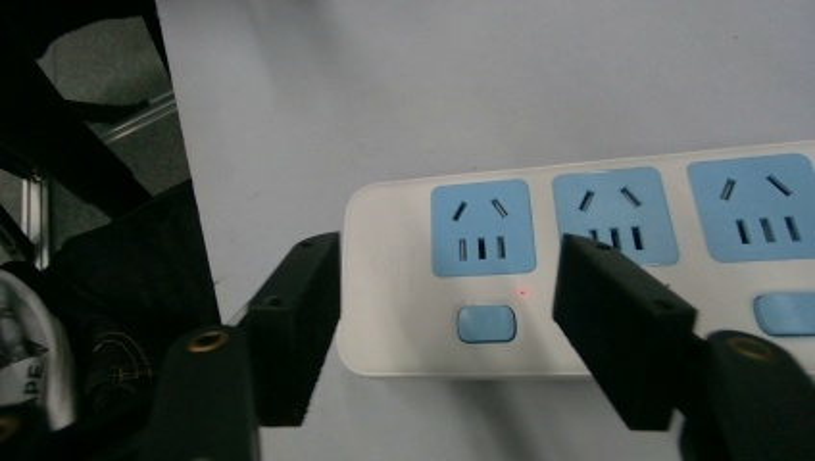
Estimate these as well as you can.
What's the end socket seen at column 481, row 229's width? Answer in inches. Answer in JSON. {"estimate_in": 1.3}
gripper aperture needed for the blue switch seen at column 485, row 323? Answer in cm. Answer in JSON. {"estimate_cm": 1.1}
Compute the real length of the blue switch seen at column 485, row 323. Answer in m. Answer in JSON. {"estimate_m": 0.018}
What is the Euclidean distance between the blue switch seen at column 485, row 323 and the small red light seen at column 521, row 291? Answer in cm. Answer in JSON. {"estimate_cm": 1.6}
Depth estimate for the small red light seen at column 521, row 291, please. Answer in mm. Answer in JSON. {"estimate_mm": 133}
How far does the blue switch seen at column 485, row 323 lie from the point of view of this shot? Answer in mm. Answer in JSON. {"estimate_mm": 131}
